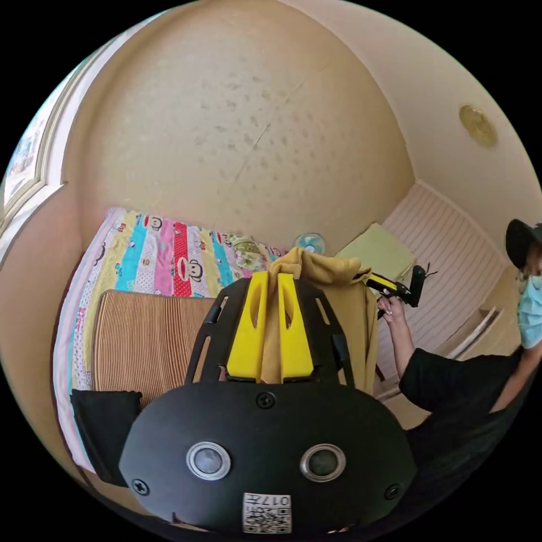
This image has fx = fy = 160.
Prompt: What distance separates pixel (384, 213) from the camera (centimetres)? Tell me briefly.
Response: About 215.0 cm.

Prompt: Between pixel (170, 160) and pixel (291, 215), how far is it (centimetres)? Tell me briefly.
Response: Approximately 124.2 cm.

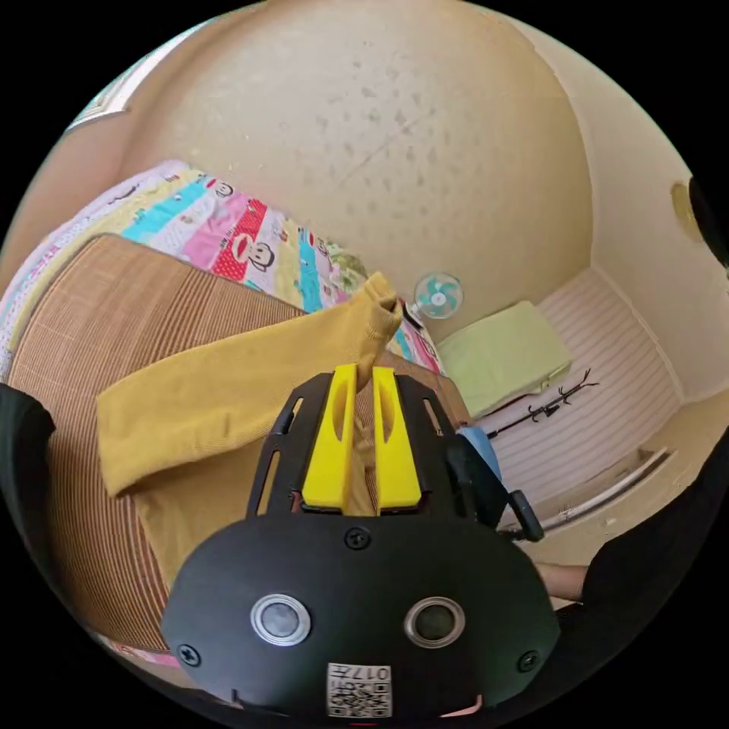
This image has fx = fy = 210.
Prompt: What distance separates pixel (552, 451) from the camera (centimetres)? Tell me briefly.
Response: About 166.5 cm.

Prompt: Between pixel (552, 451) and pixel (437, 323), how far is it (centimetres)? Tell me briefly.
Response: Approximately 185.3 cm.

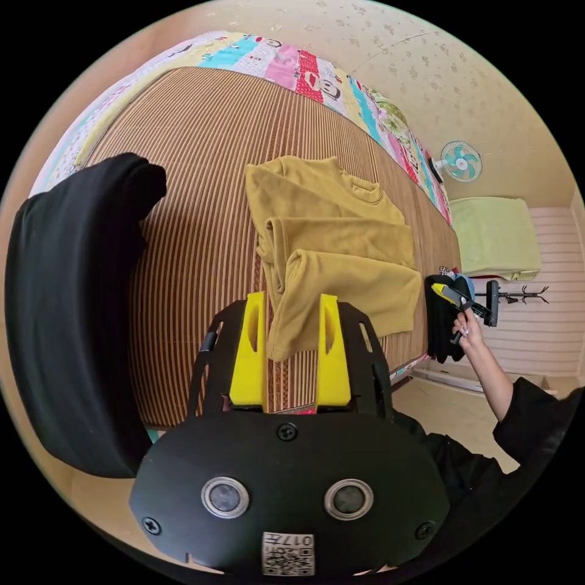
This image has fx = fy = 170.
Prompt: What distance separates pixel (280, 147) from the camera (centimetres)? Tell me briefly.
Response: About 26.4 cm.

Prompt: Between pixel (420, 283) and pixel (241, 284), how far is it (centimetres)? Tell me briefly.
Response: Approximately 46.1 cm.

